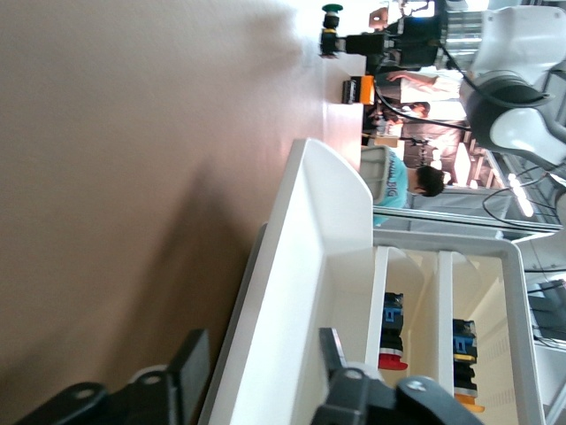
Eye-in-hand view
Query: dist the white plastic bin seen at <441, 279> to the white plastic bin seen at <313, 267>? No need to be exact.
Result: 5in
